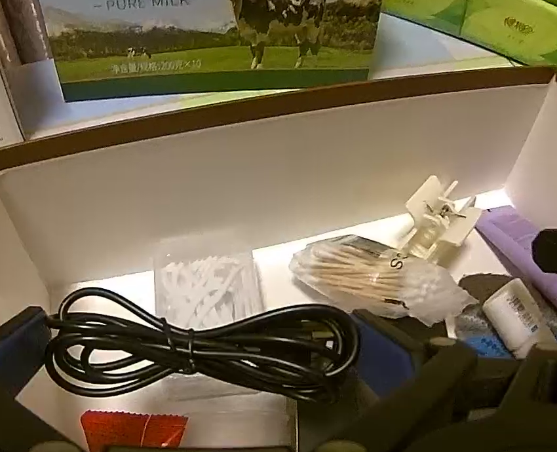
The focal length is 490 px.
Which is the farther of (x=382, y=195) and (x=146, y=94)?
(x=146, y=94)

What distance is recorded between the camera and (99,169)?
220 mm

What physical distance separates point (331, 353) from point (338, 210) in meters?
0.172

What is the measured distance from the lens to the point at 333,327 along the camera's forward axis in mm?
144

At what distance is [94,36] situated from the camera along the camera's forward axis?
0.347 m

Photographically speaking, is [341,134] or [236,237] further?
[236,237]

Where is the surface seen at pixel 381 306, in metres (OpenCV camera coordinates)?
(0.053, 0.042, 0.246)

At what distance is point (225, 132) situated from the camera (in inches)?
8.98

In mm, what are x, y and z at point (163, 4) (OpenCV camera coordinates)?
(-84, -169, 338)

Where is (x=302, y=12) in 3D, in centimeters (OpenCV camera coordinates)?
(2.3, -16.8, 36.2)

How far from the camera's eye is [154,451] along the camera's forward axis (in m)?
0.061

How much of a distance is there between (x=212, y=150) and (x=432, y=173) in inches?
6.07

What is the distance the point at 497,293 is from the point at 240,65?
0.271 m

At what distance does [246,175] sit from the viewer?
0.256 meters

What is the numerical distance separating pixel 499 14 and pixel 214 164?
0.400 m

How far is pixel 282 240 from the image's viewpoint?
31.0 centimetres

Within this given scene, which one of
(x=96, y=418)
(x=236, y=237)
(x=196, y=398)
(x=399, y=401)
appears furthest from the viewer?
(x=236, y=237)

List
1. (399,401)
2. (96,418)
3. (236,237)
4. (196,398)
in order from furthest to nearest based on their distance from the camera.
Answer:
(236,237) > (196,398) > (96,418) > (399,401)

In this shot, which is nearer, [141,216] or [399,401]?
[399,401]

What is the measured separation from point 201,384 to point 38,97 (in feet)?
0.991

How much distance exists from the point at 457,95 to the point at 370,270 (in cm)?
11.1

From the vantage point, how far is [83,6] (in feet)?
1.062

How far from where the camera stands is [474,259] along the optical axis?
0.320m
